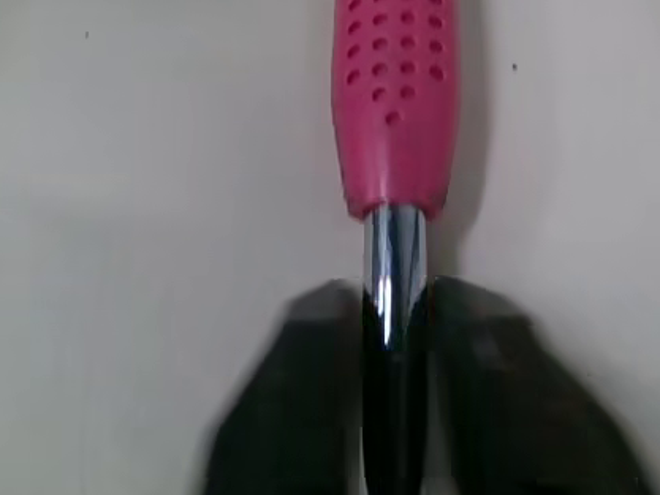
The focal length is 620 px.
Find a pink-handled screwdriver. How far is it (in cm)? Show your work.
Location: (394, 37)
Opposite edges: (345, 193), (445, 193)
Size in the image = 445 - 345 = 100 px
Actual size: about 1.6 cm
Distance from the camera = focal length * actual size / size in the image = 620 * 1.6 / 100 = 9.9 cm
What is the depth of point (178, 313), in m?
0.102
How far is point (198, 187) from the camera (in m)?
0.109
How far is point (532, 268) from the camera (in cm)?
10.2
